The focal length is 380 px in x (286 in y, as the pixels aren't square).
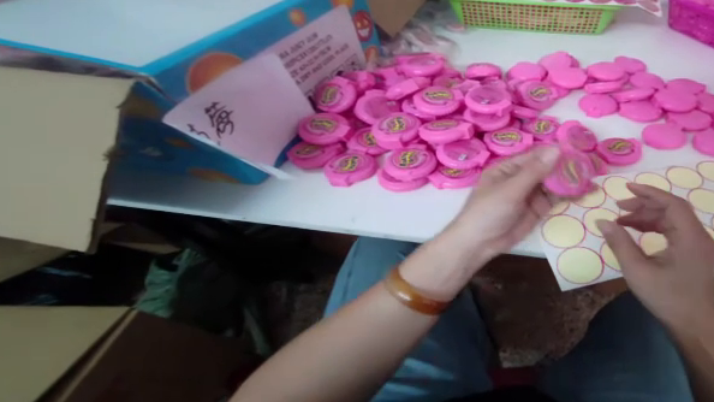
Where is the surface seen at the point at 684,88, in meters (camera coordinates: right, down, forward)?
(0.423, -0.195, 0.373)

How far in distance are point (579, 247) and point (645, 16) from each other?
651mm

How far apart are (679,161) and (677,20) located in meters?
0.423

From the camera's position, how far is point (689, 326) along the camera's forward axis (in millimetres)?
236

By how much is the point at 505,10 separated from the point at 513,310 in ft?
2.979

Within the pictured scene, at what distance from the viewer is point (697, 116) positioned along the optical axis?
345 mm

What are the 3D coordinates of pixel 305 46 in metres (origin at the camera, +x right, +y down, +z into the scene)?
(-0.054, -0.215, 0.425)

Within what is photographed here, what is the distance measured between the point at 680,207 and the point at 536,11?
1.624ft

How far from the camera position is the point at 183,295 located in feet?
3.621

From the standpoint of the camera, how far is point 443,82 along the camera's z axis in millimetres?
450

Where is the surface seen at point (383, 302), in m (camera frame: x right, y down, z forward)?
(0.017, 0.075, 0.239)

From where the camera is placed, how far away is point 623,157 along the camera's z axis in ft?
1.127

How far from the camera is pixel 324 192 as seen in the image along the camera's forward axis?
42.8 cm

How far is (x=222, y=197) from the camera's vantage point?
18.03 inches

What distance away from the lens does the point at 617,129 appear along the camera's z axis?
0.378 metres

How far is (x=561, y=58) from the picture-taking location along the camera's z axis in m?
0.453
